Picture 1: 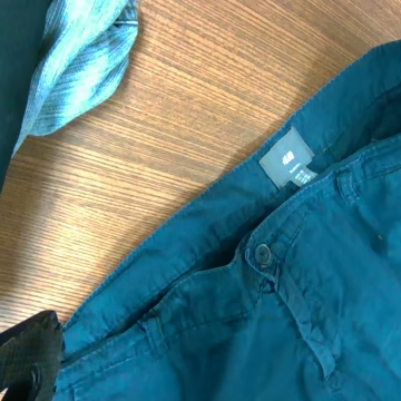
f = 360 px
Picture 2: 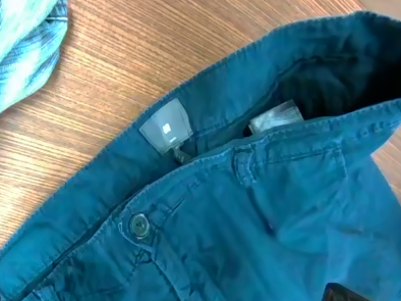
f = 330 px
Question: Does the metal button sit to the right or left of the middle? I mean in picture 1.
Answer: Right

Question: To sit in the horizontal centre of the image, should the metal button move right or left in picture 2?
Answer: Right

